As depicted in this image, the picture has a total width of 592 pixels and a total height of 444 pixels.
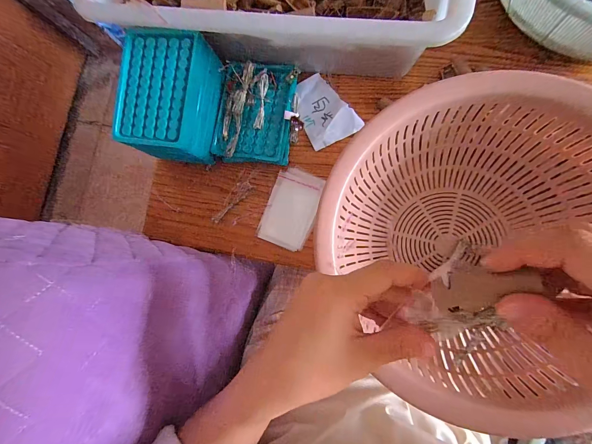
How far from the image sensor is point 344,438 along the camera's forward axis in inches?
10.80

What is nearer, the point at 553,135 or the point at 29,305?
the point at 29,305

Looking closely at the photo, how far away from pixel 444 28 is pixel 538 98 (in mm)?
102

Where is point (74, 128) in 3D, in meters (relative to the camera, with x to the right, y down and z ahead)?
(-0.796, -0.336, 1.021)

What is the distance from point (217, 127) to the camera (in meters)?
0.37

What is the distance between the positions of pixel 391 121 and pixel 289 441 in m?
0.32

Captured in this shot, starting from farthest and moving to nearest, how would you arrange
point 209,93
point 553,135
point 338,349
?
point 209,93 > point 553,135 > point 338,349

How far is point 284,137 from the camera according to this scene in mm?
375

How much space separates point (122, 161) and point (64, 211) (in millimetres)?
268

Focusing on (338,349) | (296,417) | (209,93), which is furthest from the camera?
(209,93)

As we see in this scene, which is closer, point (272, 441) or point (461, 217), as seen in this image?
point (272, 441)

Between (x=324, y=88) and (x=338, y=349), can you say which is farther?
(x=324, y=88)

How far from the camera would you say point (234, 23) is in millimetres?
327

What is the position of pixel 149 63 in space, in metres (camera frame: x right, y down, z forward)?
(-0.169, -0.183, 0.327)

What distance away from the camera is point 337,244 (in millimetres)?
270

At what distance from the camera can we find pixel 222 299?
0.34m

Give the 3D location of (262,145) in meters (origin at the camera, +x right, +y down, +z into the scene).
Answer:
(-0.044, -0.101, 0.374)

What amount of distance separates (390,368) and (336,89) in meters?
0.33

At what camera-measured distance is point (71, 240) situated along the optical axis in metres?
0.26

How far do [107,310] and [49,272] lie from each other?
1.86 inches

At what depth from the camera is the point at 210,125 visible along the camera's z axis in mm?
364

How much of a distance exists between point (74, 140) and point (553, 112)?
1300 millimetres

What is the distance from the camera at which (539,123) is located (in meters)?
0.26
